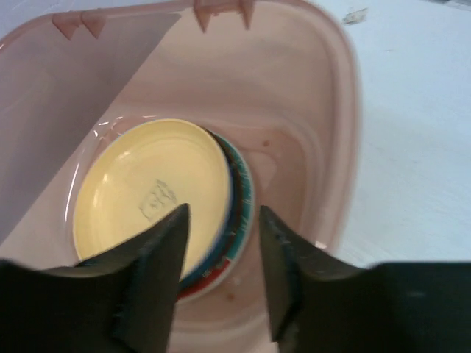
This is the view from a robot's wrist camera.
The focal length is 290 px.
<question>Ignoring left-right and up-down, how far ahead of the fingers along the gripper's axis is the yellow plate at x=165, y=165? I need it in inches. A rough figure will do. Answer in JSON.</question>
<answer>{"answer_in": 6}</answer>
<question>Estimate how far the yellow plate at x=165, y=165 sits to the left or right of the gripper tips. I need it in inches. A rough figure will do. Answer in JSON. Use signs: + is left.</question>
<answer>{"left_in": 3}</answer>
